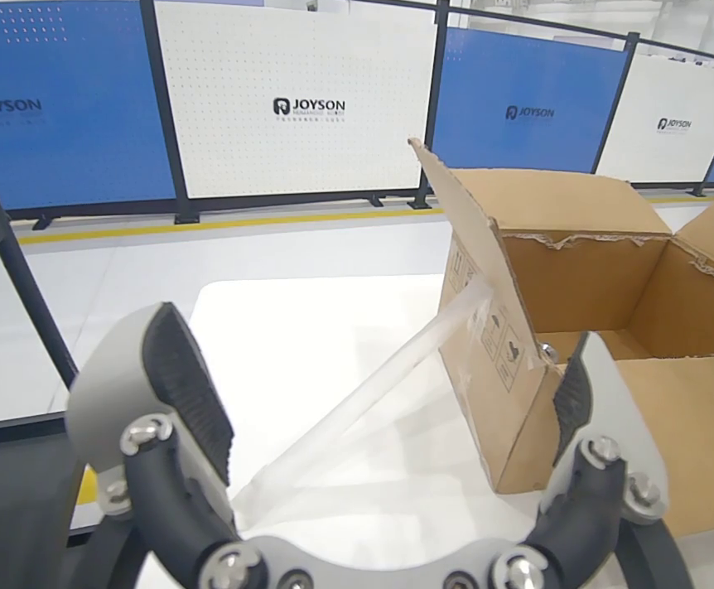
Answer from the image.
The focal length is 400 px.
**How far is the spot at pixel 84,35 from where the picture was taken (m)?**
1.81

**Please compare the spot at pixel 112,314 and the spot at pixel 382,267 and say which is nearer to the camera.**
spot at pixel 112,314

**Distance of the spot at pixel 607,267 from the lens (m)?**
0.51

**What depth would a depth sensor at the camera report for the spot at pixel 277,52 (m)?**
2.08

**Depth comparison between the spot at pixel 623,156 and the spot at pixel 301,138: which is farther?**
spot at pixel 623,156

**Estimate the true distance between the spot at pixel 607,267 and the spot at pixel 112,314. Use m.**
1.70

